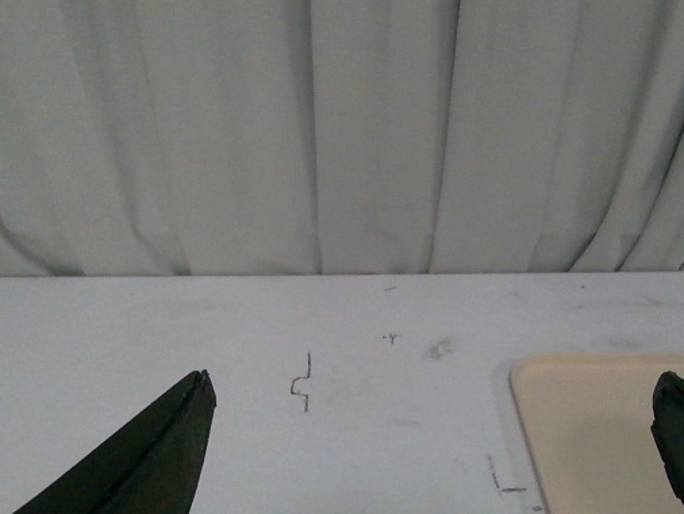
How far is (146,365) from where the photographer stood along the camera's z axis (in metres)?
0.496

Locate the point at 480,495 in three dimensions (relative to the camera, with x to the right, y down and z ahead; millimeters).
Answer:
(95, 164, 363)

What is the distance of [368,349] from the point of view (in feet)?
1.657

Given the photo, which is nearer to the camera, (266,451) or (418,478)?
(418,478)

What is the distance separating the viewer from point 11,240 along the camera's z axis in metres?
0.605

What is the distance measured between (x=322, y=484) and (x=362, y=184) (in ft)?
0.922

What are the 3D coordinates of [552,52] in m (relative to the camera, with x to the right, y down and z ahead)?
(0.180, -0.175, 0.451)

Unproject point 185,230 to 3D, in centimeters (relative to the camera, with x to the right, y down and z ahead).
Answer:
(-16.3, -2.8, 57.7)

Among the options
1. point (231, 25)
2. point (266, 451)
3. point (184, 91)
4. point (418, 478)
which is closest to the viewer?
point (418, 478)

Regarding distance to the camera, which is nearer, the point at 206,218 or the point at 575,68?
the point at 575,68

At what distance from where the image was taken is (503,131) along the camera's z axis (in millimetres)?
492

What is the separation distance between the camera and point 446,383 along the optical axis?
0.462 metres

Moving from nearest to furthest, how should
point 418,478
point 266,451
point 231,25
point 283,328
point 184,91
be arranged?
point 418,478 → point 266,451 → point 231,25 → point 184,91 → point 283,328

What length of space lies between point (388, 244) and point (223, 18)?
26.8 cm

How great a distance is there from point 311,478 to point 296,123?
307 millimetres

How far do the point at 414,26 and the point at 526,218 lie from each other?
225 mm

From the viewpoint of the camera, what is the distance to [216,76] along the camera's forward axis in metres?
0.478

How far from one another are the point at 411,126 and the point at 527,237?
0.594 ft

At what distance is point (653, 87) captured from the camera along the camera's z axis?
466 mm

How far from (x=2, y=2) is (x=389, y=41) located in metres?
0.313

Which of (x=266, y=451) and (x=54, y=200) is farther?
(x=54, y=200)

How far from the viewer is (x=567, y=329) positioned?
520 millimetres

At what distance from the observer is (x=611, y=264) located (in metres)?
0.592
